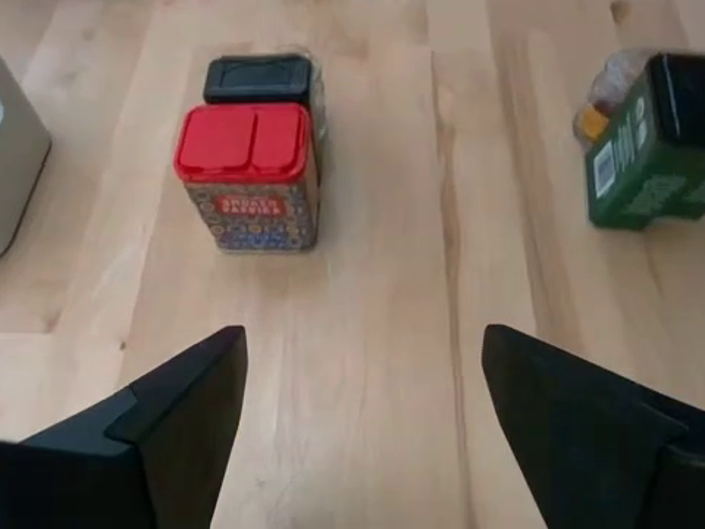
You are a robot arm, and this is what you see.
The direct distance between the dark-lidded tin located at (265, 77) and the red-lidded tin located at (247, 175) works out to 2.4 inches.
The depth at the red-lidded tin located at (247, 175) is 8.9 inches.
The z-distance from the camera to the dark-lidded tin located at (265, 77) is 9.8 inches.
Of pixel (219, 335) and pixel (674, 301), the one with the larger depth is pixel (674, 301).
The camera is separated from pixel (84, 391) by 10.0 inches.
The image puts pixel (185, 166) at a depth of 8.9 inches.
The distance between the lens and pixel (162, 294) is 11.1 inches.
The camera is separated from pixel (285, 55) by 10.1 inches.
